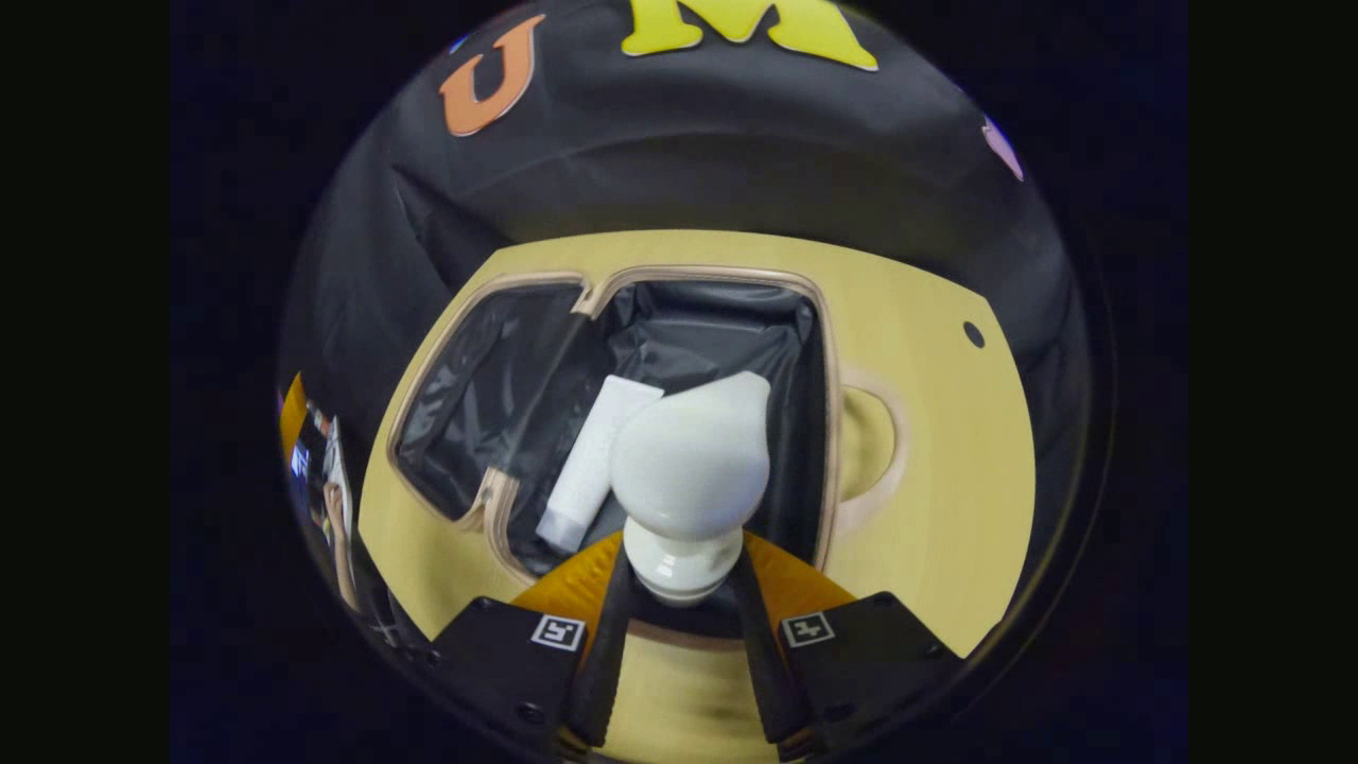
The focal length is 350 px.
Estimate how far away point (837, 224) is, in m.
0.471
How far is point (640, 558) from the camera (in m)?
0.112
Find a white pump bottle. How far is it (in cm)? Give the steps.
Position in the image: (689, 478)
Edges: (612, 489), (765, 489)
Size in the image = 765 - 612 = 153 px
Real size ≈ 3.6 cm
Distance from the camera = focal length * real size / size in the image = 350 * 3.6 / 153 = 8.2 cm
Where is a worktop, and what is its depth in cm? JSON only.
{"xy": [933, 467], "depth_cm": 27.4}
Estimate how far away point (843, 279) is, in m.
0.411
